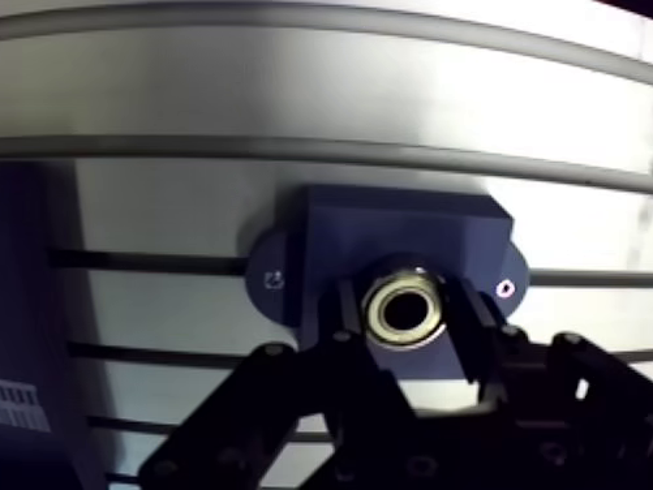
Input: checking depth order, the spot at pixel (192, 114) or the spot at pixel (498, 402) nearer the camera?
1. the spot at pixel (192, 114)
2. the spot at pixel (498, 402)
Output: 2. the spot at pixel (498, 402)
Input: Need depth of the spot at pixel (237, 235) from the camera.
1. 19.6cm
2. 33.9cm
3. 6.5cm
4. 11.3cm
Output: 1. 19.6cm
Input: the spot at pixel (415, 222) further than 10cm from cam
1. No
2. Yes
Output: 2. Yes
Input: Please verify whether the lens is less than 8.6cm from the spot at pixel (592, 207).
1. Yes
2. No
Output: 2. No
